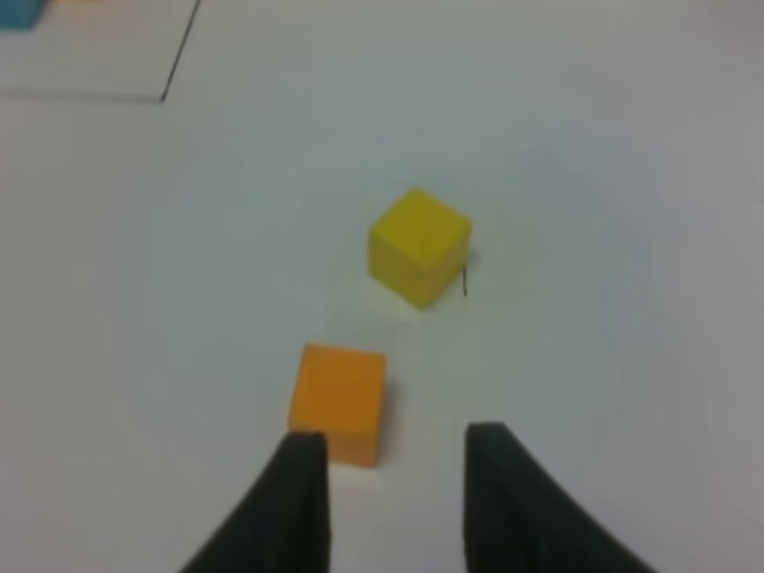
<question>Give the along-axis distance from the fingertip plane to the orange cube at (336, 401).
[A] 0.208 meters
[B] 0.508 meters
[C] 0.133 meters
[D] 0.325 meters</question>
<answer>[A] 0.208 meters</answer>
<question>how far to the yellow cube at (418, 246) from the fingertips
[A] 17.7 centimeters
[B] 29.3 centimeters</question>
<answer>[B] 29.3 centimeters</answer>
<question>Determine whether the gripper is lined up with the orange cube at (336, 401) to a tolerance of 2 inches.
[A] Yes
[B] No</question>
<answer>[B] No</answer>
